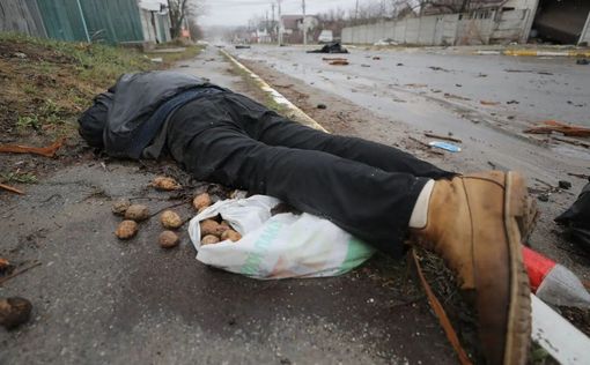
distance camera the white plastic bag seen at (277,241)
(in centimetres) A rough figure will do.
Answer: 87cm.
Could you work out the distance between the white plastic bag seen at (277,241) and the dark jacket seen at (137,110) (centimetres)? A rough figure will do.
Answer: 73cm.
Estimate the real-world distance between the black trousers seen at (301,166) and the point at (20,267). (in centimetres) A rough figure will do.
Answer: 71cm.
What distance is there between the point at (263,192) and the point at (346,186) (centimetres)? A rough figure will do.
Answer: 25cm.
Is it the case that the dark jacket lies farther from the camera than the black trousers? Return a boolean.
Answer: True
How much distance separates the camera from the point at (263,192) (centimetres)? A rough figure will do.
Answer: 105cm.
